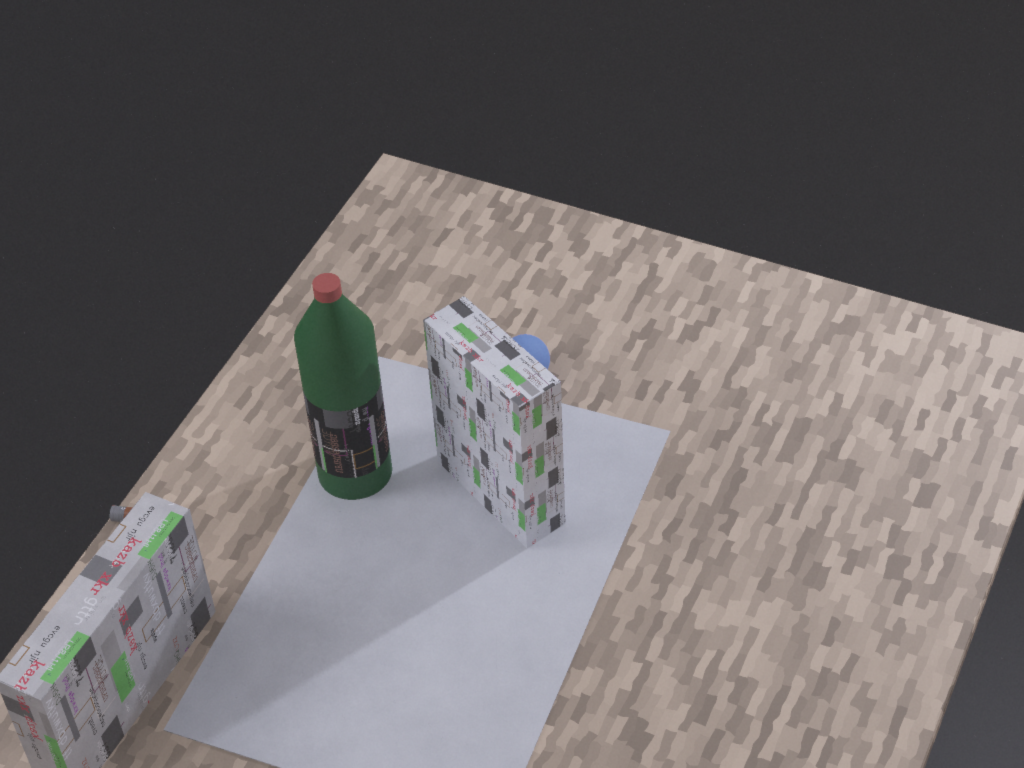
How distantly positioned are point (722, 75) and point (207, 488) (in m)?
2.011

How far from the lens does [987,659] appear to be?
3.041 metres

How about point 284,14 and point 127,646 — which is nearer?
point 127,646

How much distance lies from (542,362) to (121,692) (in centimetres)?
64.8

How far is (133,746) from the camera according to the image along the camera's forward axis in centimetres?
208.8

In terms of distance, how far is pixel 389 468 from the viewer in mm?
2309

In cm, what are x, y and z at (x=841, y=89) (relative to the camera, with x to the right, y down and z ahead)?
(66.1, -59.1, 397.2)

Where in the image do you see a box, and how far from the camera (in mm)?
(496, 420), 2129 mm

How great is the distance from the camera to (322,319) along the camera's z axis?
6.932 feet

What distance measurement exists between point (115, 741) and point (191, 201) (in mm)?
1899

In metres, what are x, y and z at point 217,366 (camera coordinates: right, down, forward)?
(-0.524, -0.031, 3.525)

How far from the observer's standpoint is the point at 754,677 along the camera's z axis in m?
2.115

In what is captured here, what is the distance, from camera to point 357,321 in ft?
6.995

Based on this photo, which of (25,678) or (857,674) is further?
(857,674)

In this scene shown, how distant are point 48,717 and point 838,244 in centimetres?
211.5

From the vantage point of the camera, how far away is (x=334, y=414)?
219.0 cm

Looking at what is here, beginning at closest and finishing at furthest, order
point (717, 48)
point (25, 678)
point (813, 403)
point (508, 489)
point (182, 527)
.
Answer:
point (25, 678), point (182, 527), point (508, 489), point (813, 403), point (717, 48)

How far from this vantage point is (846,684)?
2.104 m
